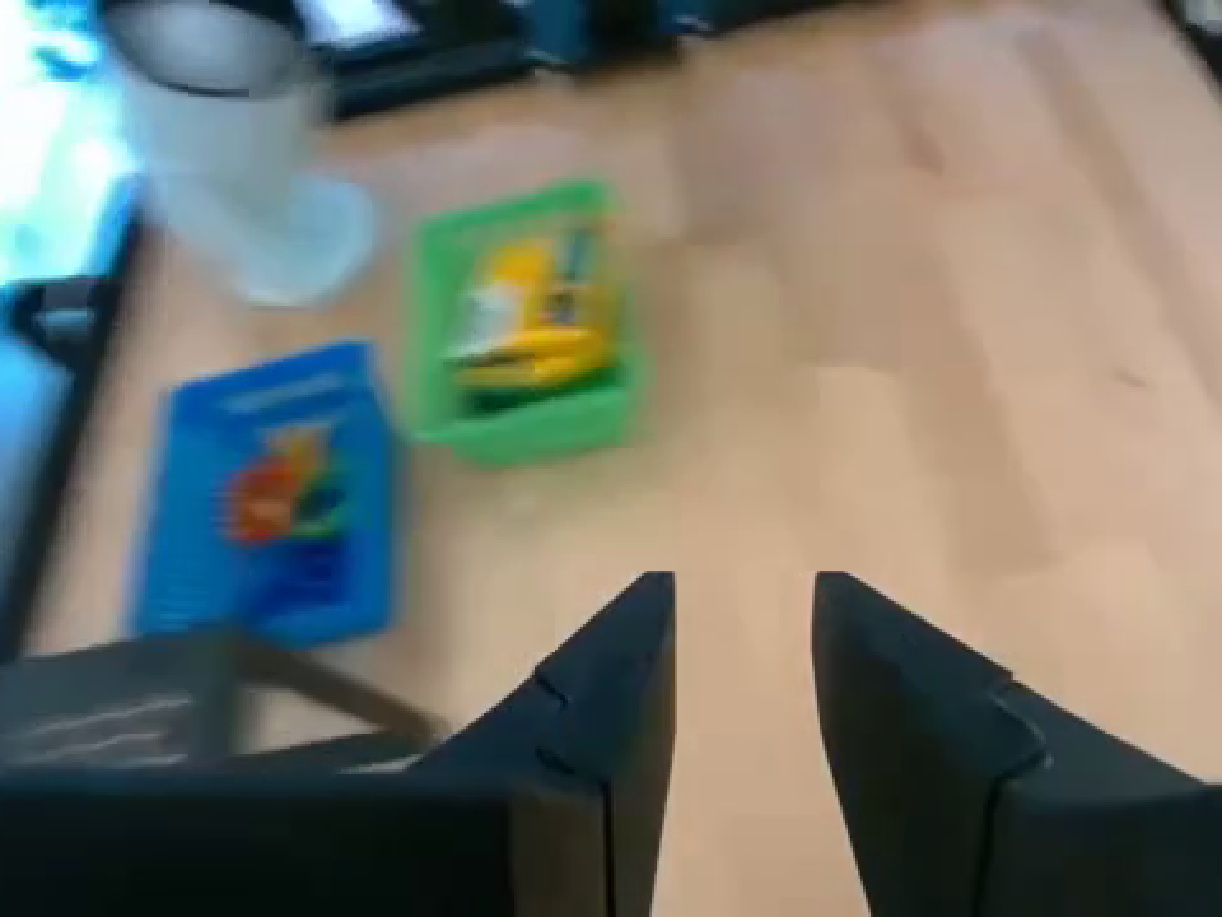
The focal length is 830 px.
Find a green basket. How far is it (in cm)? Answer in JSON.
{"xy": [520, 419], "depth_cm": 39.0}
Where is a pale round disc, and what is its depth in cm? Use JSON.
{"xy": [322, 248], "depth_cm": 53.9}
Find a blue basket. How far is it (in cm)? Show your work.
Location: (276, 574)
Edge pixels: (155, 488), (389, 496)
Apparent span = √((389 - 155)² + (496 - 488)²) = 234 px
Real span ≈ 11.6 cm
Depth = focal length × real span / apparent span = 830 × 11.6 / 234 = 41.1 cm
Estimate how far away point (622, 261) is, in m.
0.504
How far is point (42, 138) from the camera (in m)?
0.681
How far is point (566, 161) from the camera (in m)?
0.561
